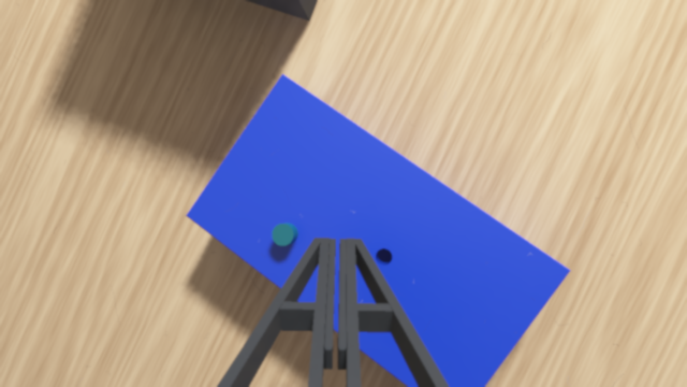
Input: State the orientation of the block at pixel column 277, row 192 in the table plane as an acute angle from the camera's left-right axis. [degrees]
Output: 35 degrees
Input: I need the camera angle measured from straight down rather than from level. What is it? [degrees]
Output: 9 degrees
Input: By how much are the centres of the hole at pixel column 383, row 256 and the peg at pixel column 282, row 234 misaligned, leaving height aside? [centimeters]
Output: 3.3 centimetres
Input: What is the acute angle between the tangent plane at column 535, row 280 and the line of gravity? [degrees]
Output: 90 degrees
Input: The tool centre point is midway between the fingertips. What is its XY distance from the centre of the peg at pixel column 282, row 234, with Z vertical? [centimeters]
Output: 2.2 centimetres
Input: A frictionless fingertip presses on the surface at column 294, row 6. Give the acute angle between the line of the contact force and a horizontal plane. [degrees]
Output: 0 degrees
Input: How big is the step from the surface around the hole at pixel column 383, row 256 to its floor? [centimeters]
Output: 0.9 centimetres
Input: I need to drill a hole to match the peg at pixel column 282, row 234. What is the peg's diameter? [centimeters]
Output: 0.7 centimetres
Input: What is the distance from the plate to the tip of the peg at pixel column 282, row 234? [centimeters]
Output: 0.6 centimetres
